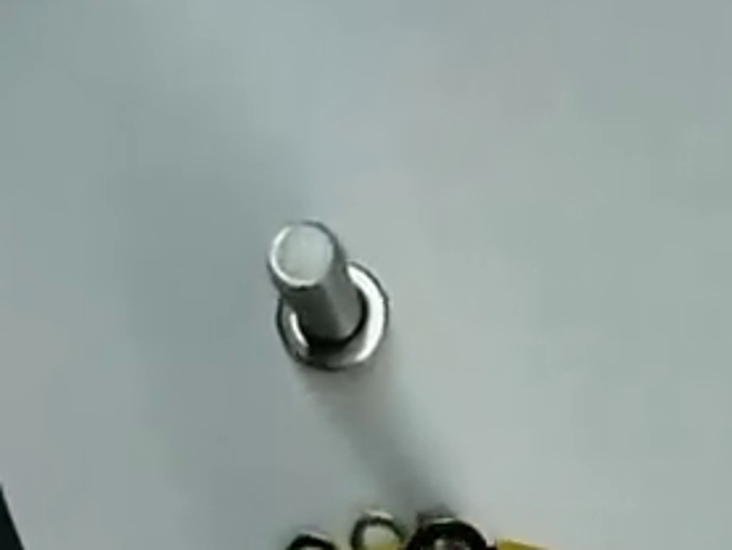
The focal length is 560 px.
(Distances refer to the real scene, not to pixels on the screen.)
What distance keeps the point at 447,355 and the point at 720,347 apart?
107mm

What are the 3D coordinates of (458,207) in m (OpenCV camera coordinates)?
(0.035, -0.026, 0.210)

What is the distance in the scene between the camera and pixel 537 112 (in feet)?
0.731

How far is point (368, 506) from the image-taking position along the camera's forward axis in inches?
6.90

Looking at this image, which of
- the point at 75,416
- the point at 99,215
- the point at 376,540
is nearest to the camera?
the point at 376,540

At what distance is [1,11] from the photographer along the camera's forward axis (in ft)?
0.950

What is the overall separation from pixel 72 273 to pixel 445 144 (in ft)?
0.539

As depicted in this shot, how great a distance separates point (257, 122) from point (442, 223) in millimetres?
91

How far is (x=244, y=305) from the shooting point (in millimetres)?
203

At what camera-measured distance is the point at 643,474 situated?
0.170 meters

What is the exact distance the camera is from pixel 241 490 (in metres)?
0.180

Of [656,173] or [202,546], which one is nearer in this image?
[202,546]

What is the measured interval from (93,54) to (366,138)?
0.164 m

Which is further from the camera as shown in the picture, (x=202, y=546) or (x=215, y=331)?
(x=215, y=331)

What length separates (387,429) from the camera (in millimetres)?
184

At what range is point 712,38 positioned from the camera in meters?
0.236

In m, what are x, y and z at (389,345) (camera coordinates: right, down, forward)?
(0.008, 0.024, 0.194)

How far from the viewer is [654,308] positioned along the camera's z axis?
0.623 ft

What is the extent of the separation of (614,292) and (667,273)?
2.5 cm

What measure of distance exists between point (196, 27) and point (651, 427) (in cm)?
27.3

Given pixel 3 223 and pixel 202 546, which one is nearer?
pixel 202 546

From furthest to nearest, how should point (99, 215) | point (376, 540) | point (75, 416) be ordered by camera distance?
point (99, 215) → point (75, 416) → point (376, 540)

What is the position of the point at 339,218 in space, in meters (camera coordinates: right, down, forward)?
(-0.010, -0.022, 0.212)
